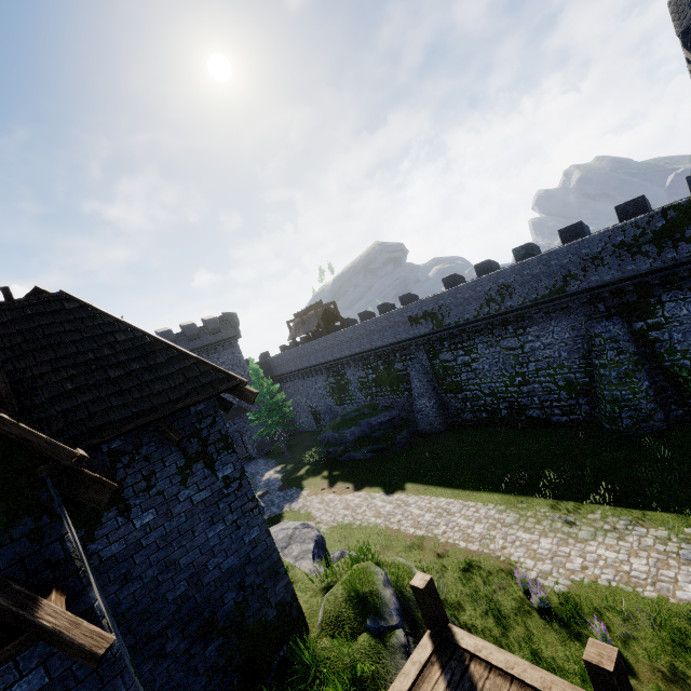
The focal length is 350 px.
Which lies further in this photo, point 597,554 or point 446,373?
point 446,373

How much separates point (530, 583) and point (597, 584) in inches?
76.3

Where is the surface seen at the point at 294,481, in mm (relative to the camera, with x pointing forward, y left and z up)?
(28344, 4207, -11116)

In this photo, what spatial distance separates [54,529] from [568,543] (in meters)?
15.3

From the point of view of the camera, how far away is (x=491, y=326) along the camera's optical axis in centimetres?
2322

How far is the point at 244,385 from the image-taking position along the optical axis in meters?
7.36

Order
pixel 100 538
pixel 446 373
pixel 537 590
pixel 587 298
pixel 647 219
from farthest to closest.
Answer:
pixel 446 373, pixel 587 298, pixel 647 219, pixel 537 590, pixel 100 538

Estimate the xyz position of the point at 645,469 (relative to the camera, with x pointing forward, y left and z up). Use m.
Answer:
(14.78, -12.82, -5.29)

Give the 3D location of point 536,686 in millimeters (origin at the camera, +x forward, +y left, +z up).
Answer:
(5309, -2928, -5234)

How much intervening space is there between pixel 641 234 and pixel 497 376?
1126 cm

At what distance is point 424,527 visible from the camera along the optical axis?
16469 mm

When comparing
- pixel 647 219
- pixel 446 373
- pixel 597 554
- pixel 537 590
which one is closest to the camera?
pixel 537 590

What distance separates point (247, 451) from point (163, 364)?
37.1 metres

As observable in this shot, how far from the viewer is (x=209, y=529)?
6949mm

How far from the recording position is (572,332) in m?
19.9

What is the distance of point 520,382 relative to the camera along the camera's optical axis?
23000 millimetres

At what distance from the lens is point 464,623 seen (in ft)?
36.1

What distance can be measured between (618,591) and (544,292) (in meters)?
14.5

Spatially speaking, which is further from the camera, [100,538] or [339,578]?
[339,578]

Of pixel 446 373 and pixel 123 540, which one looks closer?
pixel 123 540

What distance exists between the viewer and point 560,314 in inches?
789

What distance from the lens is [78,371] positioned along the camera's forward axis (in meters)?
6.40

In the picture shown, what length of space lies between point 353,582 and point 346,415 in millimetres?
22913
